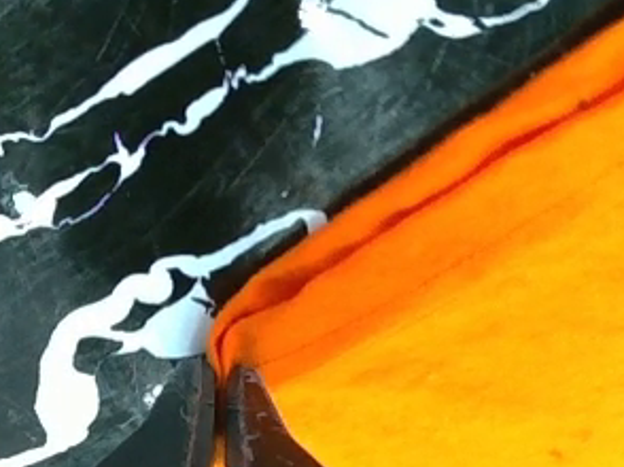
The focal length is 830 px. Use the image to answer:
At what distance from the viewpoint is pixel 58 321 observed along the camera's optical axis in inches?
5.50

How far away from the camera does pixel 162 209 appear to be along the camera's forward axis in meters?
0.13

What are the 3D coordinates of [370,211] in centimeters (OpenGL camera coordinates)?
(0.9, 0.3, -13.7)

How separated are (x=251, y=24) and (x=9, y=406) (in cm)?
8.4

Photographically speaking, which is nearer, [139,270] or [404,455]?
[139,270]

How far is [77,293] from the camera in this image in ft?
0.45

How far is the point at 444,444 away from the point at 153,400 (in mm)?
68

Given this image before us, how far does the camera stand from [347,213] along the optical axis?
0.449 feet

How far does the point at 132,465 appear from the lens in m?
0.10

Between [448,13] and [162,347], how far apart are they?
73 millimetres

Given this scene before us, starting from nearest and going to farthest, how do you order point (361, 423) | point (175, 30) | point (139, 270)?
point (175, 30), point (139, 270), point (361, 423)

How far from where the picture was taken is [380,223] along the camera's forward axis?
138 millimetres

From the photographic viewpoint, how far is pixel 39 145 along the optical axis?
0.401 feet

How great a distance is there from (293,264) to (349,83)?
0.03 meters

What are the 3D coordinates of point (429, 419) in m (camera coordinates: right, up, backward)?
(0.022, -0.036, -0.159)

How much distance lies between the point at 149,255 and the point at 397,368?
5.0 centimetres

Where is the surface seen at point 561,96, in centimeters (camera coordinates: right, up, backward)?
(3.7, 2.1, -13.1)

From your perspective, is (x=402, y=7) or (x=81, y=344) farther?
(x=81, y=344)

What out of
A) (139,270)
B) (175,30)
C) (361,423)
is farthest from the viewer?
(361,423)

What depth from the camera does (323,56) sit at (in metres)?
0.12

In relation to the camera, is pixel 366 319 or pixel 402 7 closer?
pixel 402 7

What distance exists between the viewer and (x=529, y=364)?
156mm

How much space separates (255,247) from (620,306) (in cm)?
6.6
